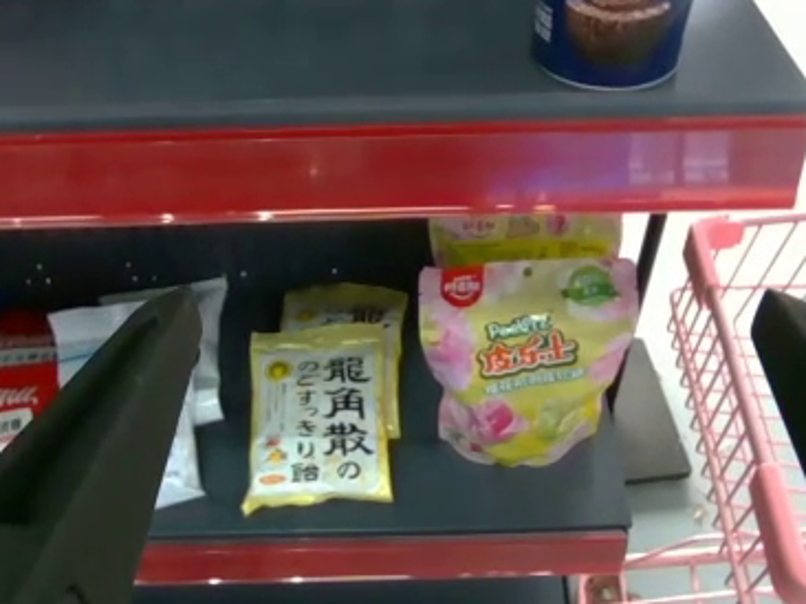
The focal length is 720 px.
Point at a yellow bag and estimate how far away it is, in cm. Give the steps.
Pixel: (316, 367)
Endpoints: (309, 328), (317, 502)
Span in the image = √((317 − 309)² + (502 − 328)²) = 174 px
Real span ≈ 17.5 cm
Depth = focal length × real span ÷ span in the image = 720 × 17.5 ÷ 174 = 72.4 cm
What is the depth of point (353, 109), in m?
0.302
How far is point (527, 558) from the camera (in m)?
0.670
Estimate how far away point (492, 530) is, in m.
0.658
